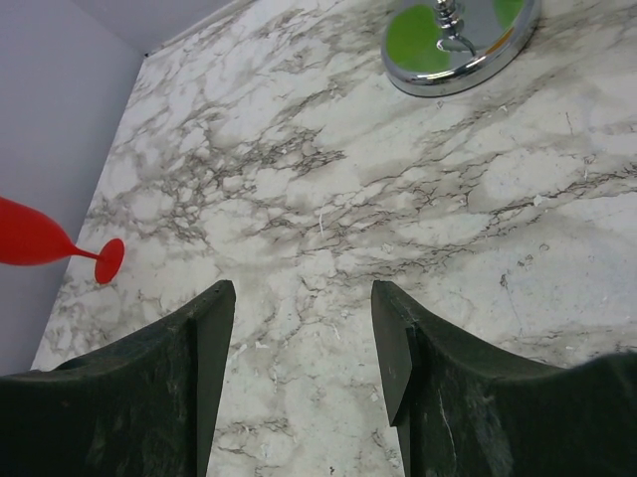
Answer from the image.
What distance separates the spot at pixel column 622, row 210 from the camera?
Options: 0.254 metres | 0.514 metres
0.254 metres
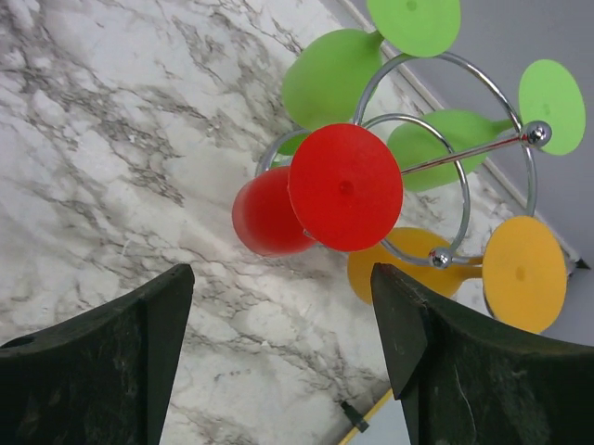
What distance separates the spot at pixel column 143, row 326 from the camera?
Options: 0.179 metres | 0.098 metres
0.098 metres
